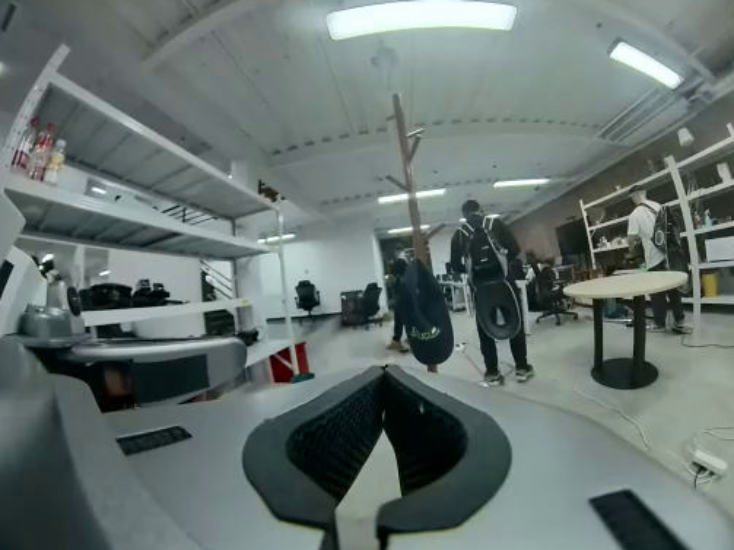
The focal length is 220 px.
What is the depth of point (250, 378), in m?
1.859
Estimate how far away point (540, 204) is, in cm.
420.5
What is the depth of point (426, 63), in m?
1.553
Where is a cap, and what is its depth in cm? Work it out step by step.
Position in the image: (428, 304)
Opposite edges: (408, 264), (440, 364)
Apparent span = √((440 - 408)² + (364 - 264)²) = 105 px
Physical span ≈ 28.1 cm
Depth = focal length · physical span / apparent span = 220 · 28.1 / 105 = 58.9 cm
